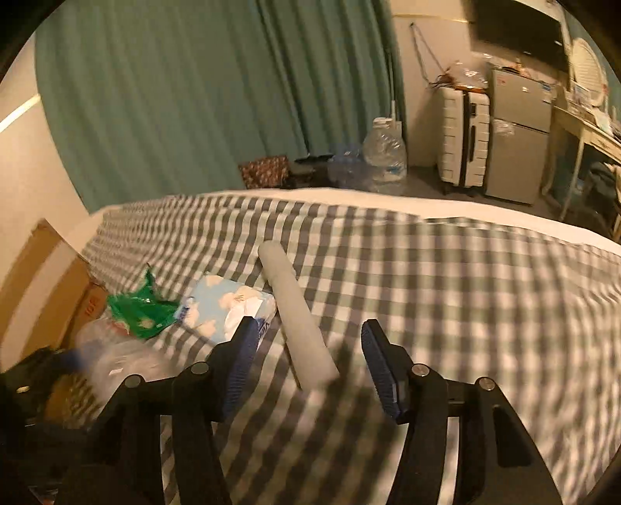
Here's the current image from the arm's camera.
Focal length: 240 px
Query: distance from camera to the surface at (369, 436)?
Result: 10.2 cm
Query: Camera-to-surface at (165, 254) range?
Result: 26.0 cm
Query: hey which is further back, the surface at (351, 439) or the surface at (283, 63)
Result: the surface at (283, 63)
Query: Depth estimate for the surface at (193, 77), please.
Result: 82.7 cm
